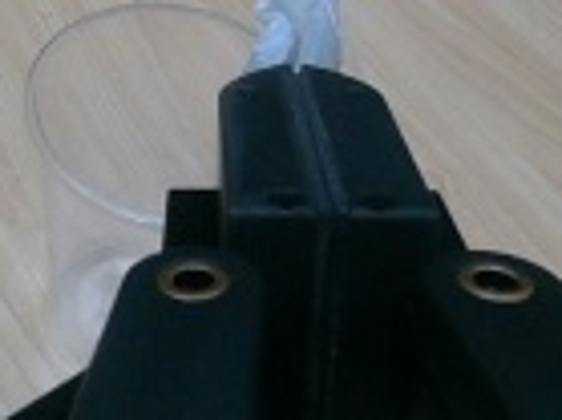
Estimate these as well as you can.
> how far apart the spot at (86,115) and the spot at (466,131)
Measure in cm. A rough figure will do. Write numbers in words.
Nineteen centimetres.
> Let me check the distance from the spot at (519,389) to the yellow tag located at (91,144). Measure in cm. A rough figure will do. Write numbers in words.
No yellow tag visible.
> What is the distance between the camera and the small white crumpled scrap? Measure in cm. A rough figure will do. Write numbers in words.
Fourteen centimetres.
